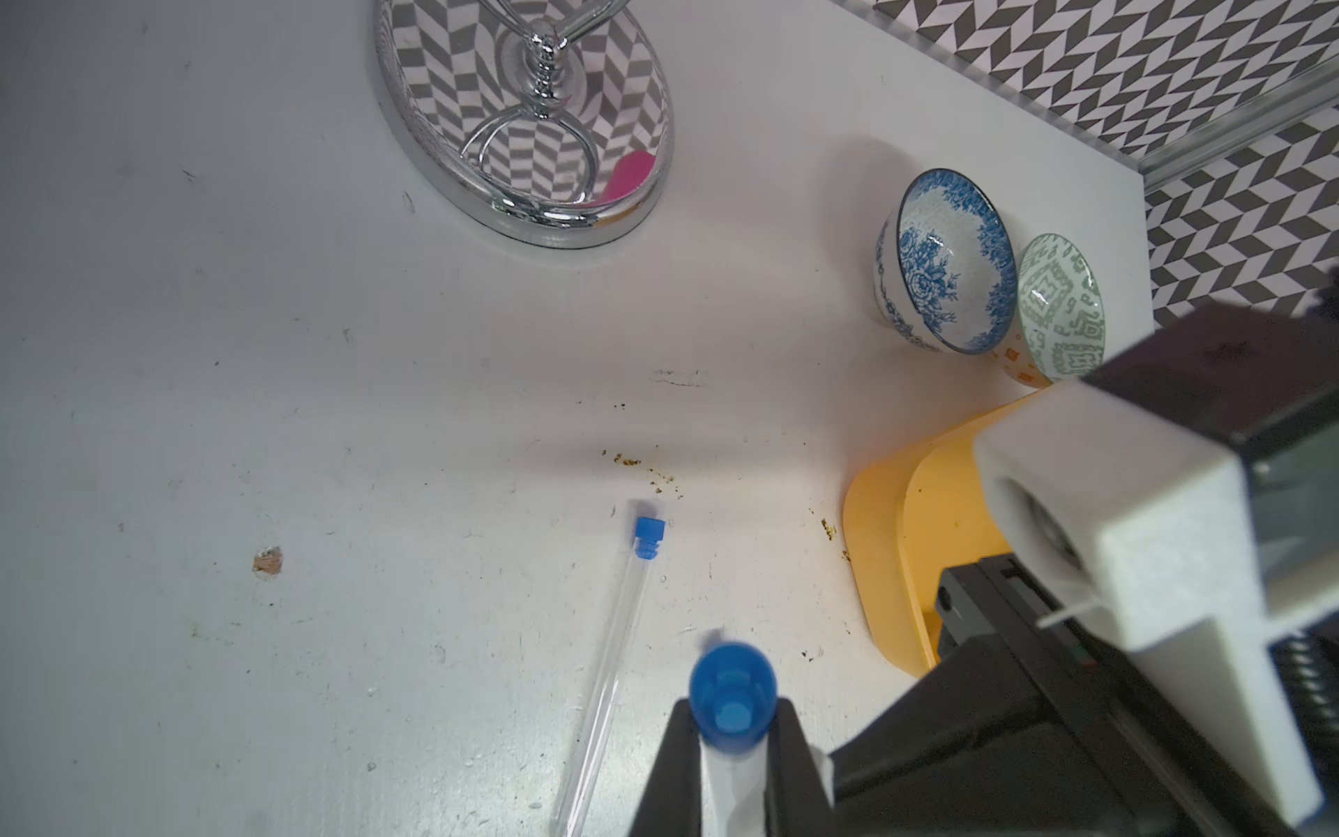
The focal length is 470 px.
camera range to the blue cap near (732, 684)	8.8 cm
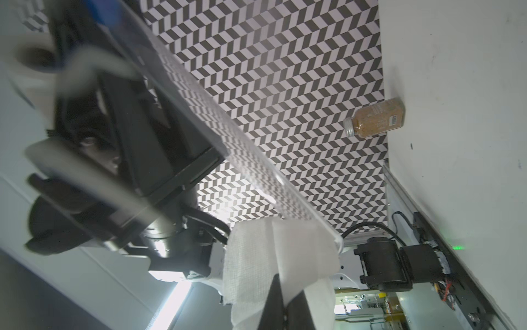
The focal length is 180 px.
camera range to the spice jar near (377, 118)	37.8 cm
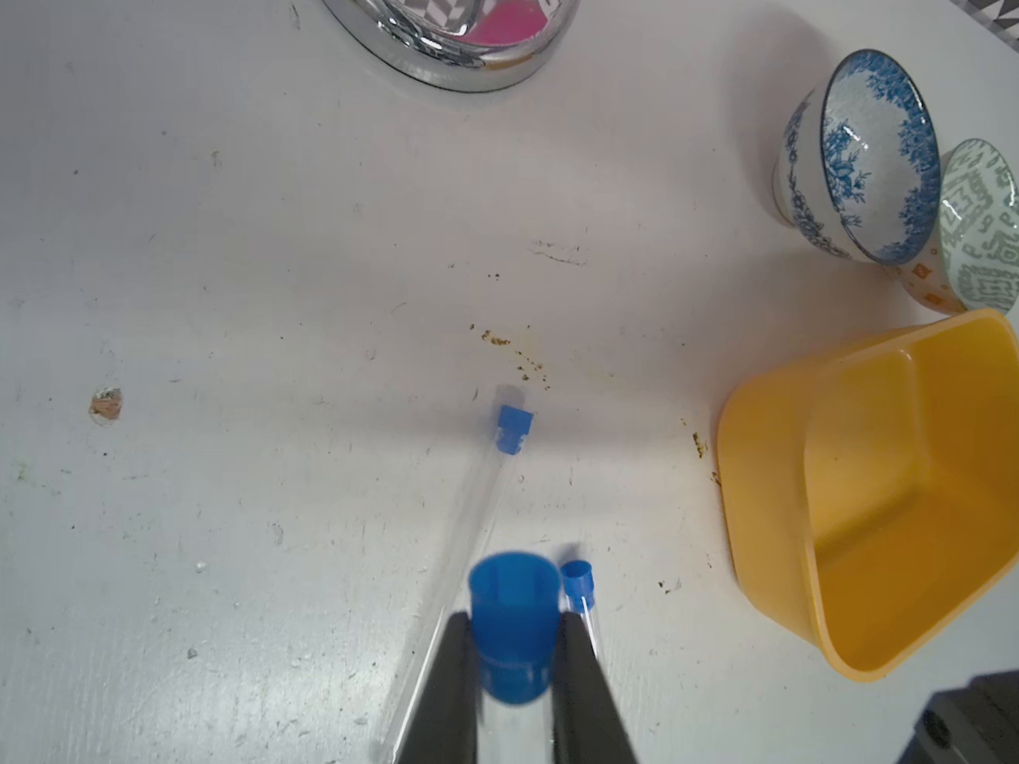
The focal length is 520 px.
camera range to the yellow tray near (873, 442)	39.0 cm
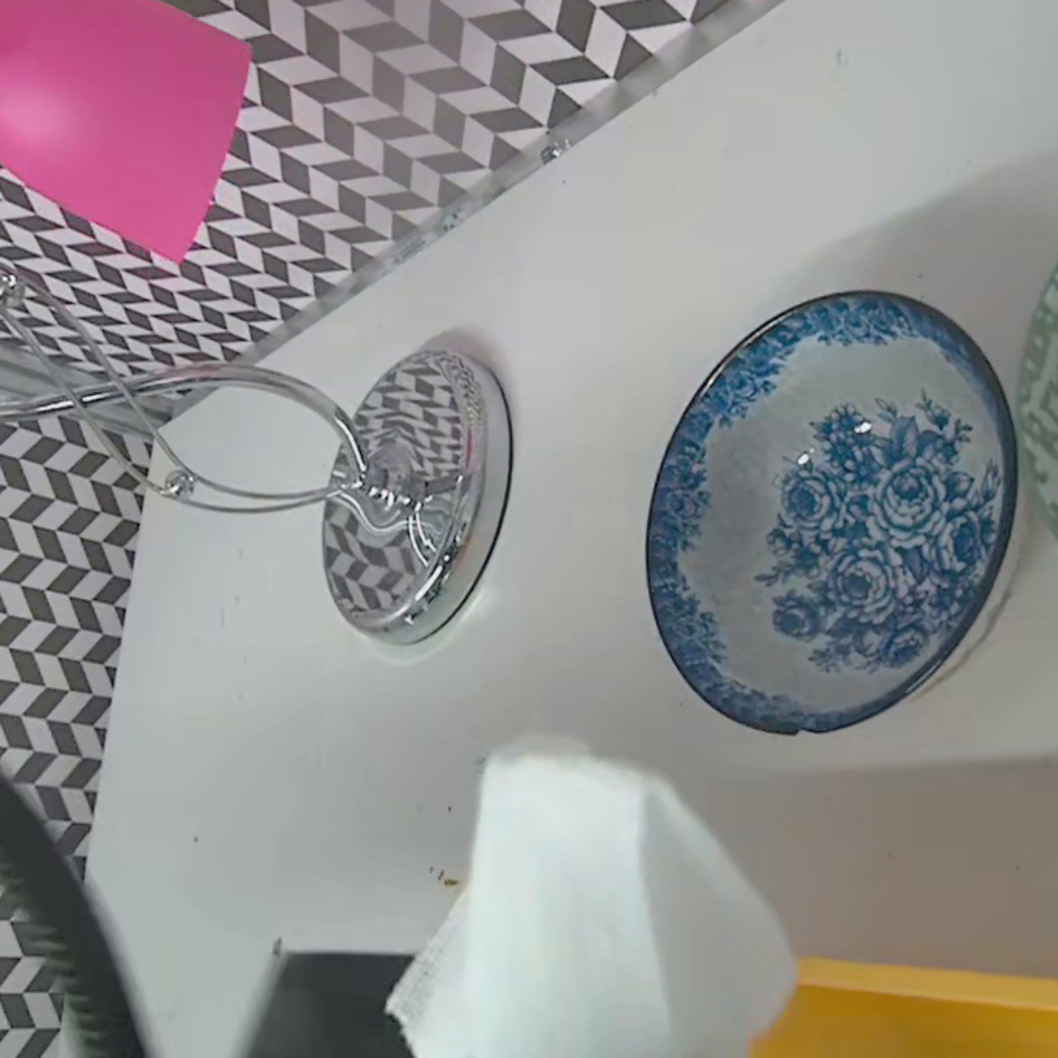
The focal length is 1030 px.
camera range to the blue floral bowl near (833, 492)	33.0 cm
